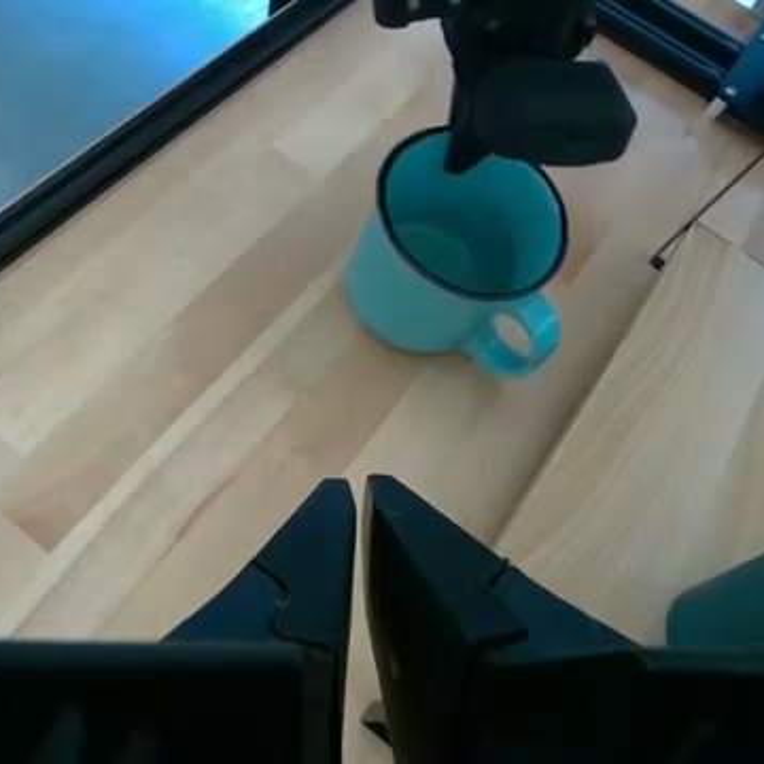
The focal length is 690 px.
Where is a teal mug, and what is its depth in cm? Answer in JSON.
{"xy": [463, 242], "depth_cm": 43.8}
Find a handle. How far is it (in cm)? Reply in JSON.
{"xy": [533, 310], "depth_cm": 38.2}
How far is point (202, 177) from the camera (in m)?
0.485
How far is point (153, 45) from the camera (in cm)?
173.8
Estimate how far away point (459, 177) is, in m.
0.411
